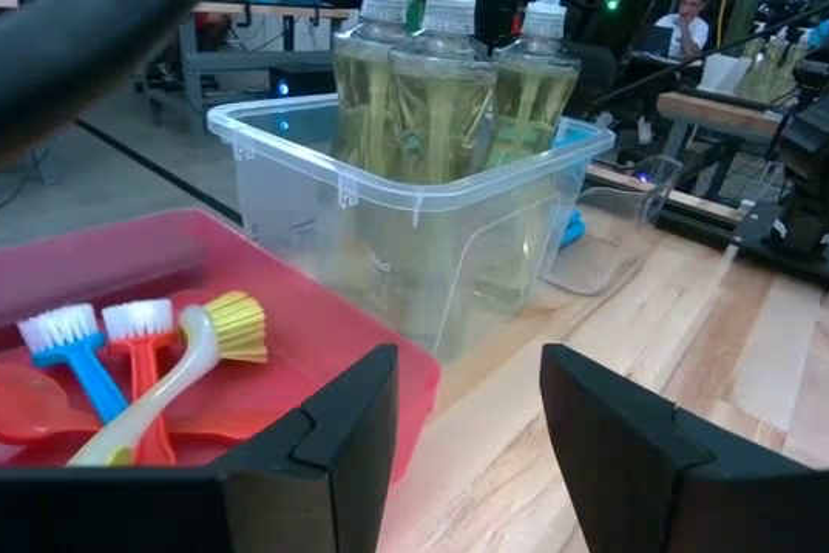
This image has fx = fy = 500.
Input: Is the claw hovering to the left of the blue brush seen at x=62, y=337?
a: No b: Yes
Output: a
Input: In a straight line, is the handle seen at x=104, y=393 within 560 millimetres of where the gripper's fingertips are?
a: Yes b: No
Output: a
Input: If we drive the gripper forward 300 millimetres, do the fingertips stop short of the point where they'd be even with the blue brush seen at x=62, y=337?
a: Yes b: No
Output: b
